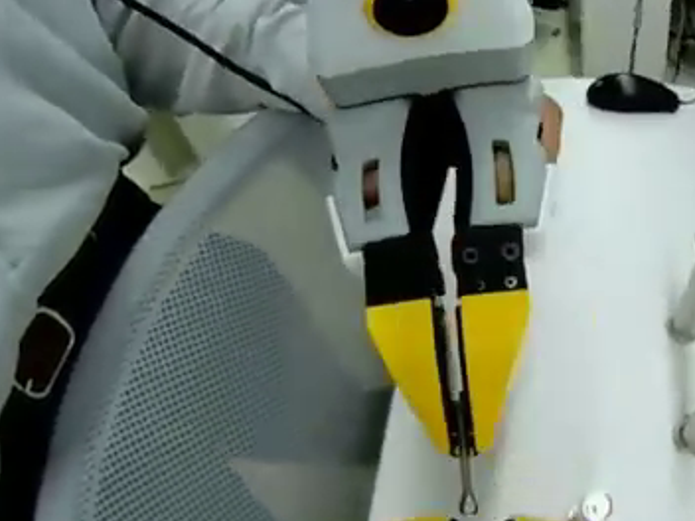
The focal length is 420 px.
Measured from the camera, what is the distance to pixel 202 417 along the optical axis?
0.22 meters

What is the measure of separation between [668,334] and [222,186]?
295 millimetres

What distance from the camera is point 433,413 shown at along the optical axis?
11.1 cm

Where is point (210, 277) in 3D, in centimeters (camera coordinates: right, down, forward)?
(-8.2, 0.7, 24.0)

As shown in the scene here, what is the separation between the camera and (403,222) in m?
0.13

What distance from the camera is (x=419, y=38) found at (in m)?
0.12

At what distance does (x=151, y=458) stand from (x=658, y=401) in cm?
28.9

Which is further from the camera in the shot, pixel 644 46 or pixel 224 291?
pixel 644 46

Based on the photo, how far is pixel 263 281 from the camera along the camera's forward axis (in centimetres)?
26.2

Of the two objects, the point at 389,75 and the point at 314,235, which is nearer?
the point at 389,75

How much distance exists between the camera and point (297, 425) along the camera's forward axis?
0.835 feet

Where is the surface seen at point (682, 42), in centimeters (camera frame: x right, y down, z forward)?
(165.7, -134.2, 153.2)

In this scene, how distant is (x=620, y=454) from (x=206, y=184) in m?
0.28

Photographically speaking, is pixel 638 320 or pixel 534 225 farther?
pixel 638 320

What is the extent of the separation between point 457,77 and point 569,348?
18.2 cm

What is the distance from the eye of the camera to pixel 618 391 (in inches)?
7.76

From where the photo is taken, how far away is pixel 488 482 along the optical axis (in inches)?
7.75
